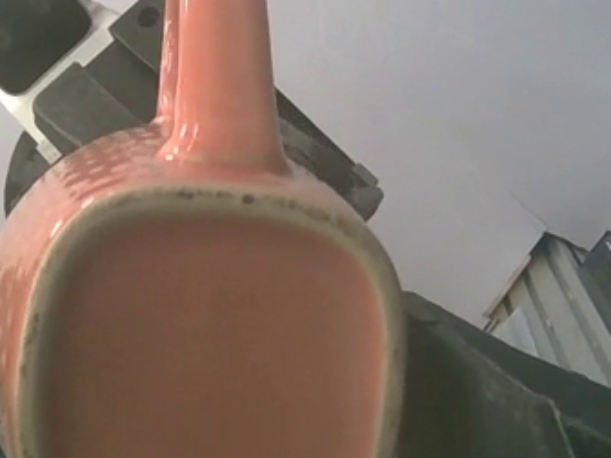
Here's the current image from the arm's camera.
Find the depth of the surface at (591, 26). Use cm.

64.6 cm.

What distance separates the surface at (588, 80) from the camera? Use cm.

Approximately 66.6 cm.

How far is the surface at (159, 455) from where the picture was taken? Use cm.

Estimated at 9.6 cm.

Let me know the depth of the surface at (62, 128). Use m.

Roughly 0.238 m.

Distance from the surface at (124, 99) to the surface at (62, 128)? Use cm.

Around 2.2 cm, point to point.

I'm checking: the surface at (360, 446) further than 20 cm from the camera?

no

